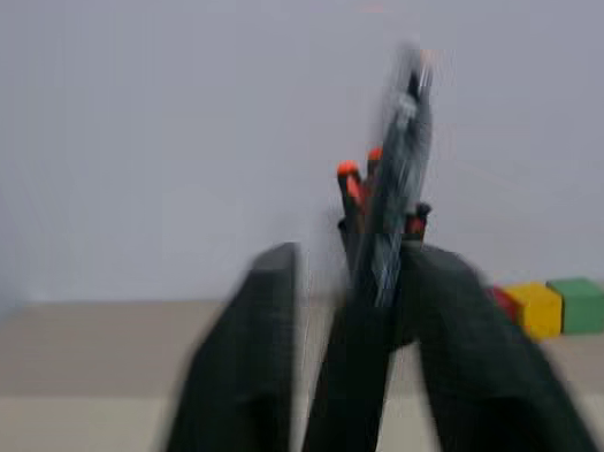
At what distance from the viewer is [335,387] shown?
91 millimetres

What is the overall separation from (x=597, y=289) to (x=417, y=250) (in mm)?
414

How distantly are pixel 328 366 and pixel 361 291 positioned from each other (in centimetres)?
1.7

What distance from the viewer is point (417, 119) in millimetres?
104

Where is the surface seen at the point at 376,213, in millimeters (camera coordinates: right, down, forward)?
(17, -3, 102)

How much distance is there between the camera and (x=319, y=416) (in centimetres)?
9.1

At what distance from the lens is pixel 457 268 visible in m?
0.084

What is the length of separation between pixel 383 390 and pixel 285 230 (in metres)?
0.430

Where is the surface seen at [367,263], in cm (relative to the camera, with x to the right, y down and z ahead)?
(1.4, 0.8, 9.8)

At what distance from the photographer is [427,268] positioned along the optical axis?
8.4 cm

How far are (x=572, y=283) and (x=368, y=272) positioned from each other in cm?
41.8

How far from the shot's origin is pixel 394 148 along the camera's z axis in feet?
0.340

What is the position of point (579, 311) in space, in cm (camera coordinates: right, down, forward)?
(25.7, 7.9, 41.4)

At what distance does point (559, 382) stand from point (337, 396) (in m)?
0.042

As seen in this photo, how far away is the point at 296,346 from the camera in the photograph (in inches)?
2.79

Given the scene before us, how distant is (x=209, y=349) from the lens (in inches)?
2.76

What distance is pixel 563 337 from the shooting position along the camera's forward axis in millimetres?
415
